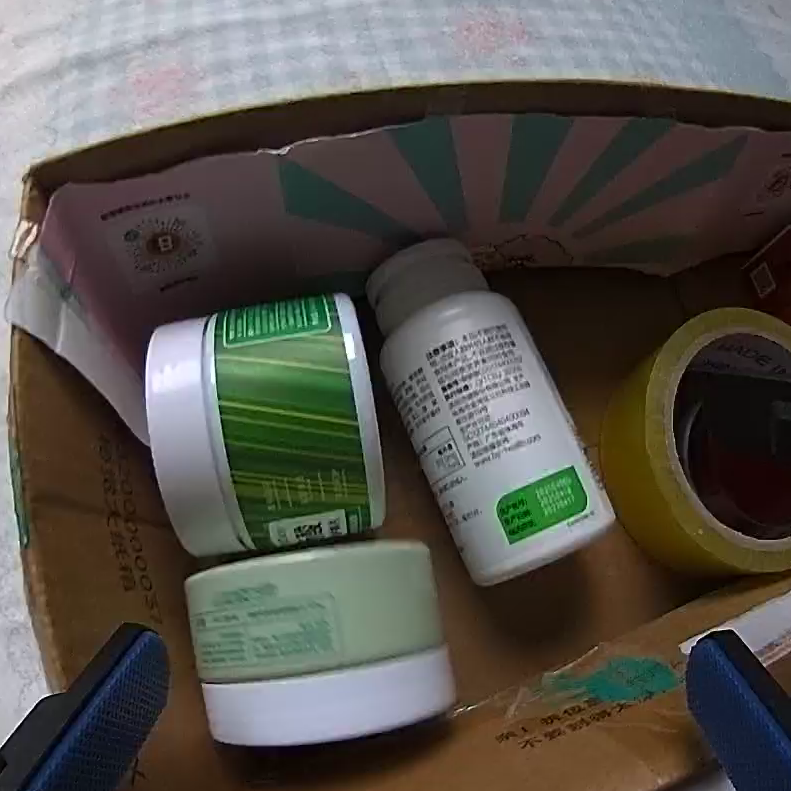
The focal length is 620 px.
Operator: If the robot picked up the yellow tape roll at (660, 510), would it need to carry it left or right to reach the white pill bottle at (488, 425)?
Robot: Left
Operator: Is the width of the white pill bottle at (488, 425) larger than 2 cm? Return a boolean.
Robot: True
